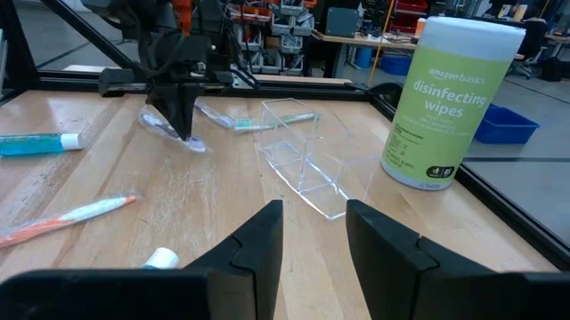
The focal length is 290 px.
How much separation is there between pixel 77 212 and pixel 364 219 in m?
0.312

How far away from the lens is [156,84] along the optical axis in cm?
37.7

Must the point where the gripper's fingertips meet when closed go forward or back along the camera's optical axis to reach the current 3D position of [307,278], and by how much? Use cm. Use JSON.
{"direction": "forward", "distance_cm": 15.3}

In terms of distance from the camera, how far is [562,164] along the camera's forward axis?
2508 mm

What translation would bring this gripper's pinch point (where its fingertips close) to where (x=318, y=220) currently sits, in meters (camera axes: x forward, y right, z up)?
(0.222, 0.027, -0.049)

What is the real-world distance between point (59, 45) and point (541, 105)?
21.216ft

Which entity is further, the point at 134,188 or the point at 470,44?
the point at 134,188

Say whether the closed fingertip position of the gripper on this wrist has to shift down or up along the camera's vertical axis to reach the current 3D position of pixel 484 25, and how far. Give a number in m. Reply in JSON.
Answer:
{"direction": "up", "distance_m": 0.164}

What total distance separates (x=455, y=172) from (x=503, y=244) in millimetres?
107

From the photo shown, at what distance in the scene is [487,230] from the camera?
34.4cm

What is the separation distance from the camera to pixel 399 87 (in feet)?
2.295

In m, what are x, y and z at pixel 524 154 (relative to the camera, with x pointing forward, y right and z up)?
(2.614, 2.192, 0.066)

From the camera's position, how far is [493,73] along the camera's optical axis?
0.314m

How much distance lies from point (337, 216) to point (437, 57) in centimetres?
21.8

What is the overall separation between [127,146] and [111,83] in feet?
0.352

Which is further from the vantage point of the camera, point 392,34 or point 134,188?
point 392,34

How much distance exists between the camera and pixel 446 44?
12.45 inches

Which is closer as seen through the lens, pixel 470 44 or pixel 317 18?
pixel 470 44

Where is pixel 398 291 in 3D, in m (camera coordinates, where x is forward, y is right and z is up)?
(0.066, 0.026, -0.030)

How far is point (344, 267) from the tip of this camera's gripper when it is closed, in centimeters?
19.4

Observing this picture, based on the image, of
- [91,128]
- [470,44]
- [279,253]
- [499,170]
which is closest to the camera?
[279,253]

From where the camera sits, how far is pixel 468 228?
1.132 ft

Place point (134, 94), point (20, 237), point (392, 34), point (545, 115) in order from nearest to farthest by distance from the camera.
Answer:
point (20, 237) < point (134, 94) < point (392, 34) < point (545, 115)

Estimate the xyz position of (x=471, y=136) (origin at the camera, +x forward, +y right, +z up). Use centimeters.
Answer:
(36.8, 23.9, 3.2)

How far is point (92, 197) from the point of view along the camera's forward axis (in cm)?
32.1

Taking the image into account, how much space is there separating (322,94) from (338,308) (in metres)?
0.526

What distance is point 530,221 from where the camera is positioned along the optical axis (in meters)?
0.342
